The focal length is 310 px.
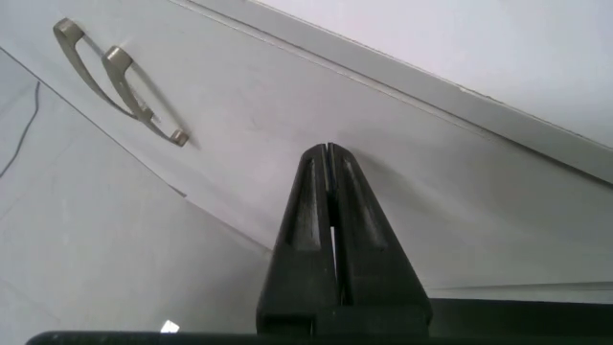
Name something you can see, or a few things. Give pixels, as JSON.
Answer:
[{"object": "handles", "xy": [120, 91]}]

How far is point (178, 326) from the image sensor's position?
783mm

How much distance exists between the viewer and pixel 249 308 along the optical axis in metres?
0.777

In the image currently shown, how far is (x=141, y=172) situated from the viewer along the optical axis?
2.851ft
